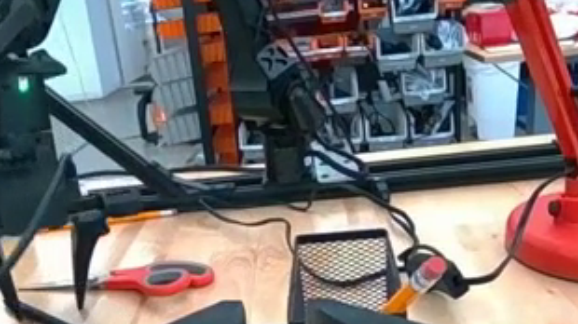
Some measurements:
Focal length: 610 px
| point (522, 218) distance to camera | 0.5 m |
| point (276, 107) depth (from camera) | 0.7 m |
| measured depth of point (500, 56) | 2.2 m |
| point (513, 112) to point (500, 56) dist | 0.4 m |
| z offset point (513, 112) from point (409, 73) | 0.4 m |
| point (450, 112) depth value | 2.3 m |
